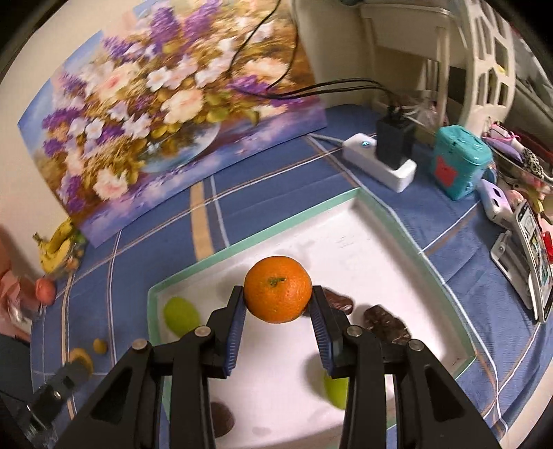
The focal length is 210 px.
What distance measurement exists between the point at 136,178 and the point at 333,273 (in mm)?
370

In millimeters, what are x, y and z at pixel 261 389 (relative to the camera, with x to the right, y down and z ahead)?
(-14, 146, 166)

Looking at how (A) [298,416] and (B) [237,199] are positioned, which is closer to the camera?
(A) [298,416]

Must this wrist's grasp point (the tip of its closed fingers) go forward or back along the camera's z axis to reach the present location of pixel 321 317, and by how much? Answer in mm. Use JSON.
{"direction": "back", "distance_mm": 39}

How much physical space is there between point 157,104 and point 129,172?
13.6cm

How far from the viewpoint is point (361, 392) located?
0.153 ft

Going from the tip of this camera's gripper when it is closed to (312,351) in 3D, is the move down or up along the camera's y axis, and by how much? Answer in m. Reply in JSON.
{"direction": "down", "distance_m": 0.071}

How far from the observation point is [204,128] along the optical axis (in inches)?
12.51

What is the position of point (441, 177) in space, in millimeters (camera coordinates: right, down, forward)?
(240, -87, 230)

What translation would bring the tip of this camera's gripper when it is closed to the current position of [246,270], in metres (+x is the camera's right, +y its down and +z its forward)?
(-0.035, 0.003, 0.114)

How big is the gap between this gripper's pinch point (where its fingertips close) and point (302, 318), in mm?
85

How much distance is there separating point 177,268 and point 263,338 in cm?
15.3

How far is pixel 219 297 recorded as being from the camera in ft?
0.761

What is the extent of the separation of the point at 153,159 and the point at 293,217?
279 mm

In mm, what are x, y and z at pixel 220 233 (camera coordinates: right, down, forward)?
(-73, -4, 279)

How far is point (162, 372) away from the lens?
0.064 meters

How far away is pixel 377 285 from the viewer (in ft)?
0.640

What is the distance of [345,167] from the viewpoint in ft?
1.003

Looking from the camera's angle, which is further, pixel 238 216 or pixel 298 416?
pixel 238 216

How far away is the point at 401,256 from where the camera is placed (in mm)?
198

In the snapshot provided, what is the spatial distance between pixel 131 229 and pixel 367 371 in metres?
0.445

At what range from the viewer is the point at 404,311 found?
0.172m

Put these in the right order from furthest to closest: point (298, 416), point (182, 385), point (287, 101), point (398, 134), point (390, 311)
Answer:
point (287, 101), point (398, 134), point (390, 311), point (298, 416), point (182, 385)

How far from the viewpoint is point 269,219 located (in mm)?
275

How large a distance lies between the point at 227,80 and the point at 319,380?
42.5 cm

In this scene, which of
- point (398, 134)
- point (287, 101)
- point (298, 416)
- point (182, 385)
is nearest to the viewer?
point (182, 385)

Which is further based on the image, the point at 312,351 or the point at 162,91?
the point at 162,91
